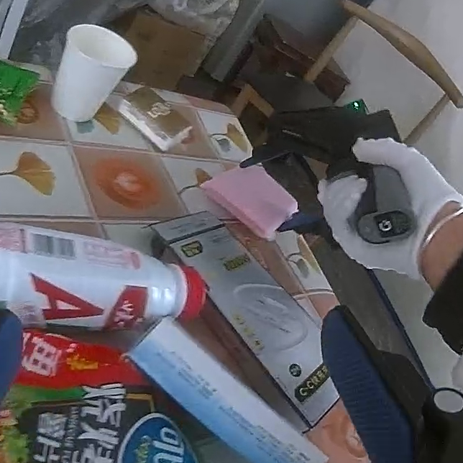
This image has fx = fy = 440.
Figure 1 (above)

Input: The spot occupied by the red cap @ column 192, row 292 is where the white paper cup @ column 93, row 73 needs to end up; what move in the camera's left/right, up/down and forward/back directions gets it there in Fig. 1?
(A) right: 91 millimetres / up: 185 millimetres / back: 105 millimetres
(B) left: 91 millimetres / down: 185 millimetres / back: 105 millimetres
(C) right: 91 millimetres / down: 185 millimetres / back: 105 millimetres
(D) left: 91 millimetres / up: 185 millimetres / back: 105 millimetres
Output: C
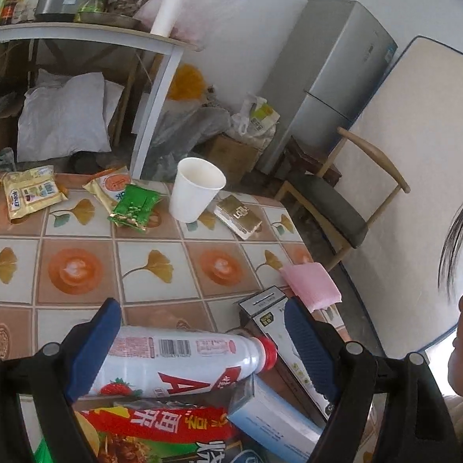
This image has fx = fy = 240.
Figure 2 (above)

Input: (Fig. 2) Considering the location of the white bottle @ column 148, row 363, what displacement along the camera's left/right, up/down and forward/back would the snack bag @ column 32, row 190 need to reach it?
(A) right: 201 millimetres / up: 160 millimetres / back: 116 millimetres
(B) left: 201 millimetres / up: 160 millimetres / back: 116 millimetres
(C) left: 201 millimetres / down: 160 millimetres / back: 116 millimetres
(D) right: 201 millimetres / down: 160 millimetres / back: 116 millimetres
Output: D
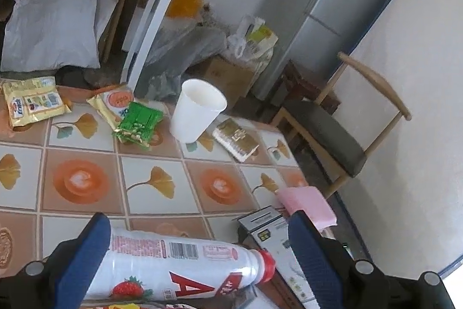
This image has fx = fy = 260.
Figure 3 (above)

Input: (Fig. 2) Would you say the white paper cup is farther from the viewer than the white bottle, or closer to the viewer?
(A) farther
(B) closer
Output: A
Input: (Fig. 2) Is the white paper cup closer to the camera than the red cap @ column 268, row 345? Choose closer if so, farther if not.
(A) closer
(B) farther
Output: B
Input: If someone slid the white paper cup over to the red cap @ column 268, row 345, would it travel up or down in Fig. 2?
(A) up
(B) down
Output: B
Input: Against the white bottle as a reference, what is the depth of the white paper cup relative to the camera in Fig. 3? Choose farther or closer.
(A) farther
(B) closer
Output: A
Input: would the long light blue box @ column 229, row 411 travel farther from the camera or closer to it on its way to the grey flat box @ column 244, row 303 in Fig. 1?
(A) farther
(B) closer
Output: A
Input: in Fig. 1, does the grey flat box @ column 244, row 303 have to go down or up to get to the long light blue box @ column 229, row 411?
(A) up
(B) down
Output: B
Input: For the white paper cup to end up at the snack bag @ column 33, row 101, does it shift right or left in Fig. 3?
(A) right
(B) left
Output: B
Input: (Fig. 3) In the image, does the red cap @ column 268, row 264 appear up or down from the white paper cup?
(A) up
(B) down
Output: B
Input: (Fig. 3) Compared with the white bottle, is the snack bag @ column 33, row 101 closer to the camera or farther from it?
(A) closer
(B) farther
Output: B
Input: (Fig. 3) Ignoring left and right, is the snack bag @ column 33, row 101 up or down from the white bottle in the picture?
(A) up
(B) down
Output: A
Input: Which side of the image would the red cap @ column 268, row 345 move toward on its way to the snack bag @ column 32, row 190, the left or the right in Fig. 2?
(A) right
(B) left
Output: B
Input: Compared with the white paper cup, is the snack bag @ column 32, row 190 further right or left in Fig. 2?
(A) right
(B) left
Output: B
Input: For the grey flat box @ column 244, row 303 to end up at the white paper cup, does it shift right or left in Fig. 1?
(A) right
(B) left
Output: B
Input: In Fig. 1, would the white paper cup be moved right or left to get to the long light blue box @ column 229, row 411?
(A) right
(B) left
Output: A
